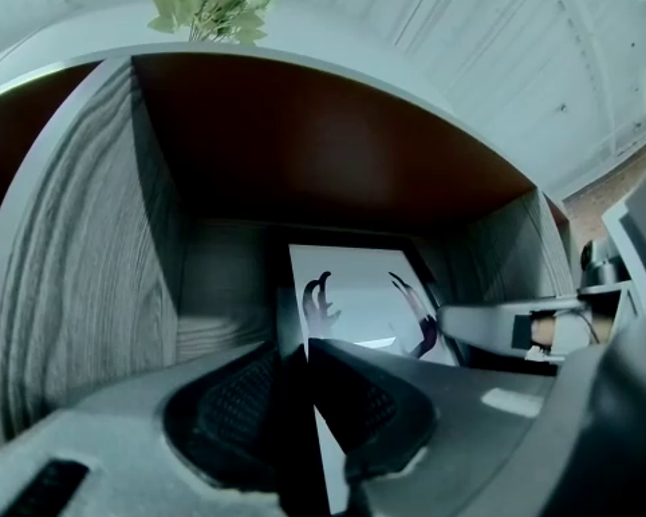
Q1. Say the depth of the spot at (232, 122).
A1. 7.2 centimeters

Q2. Farther one, the spot at (176, 293) or the spot at (145, 330)?
A2. the spot at (176, 293)

Q3. I'd like the distance from the camera to the spot at (192, 354).
A3. 12.1 centimeters

Q4. Give me the depth of the spot at (257, 306).
A4. 15.0 centimeters

Q5. How much distance separates the camera from the spot at (382, 152)?
A5. 10.4 centimeters

Q6. 5 centimeters — is the spot at (154, 248) closer than that to the camera? Return a boolean.
A6. false

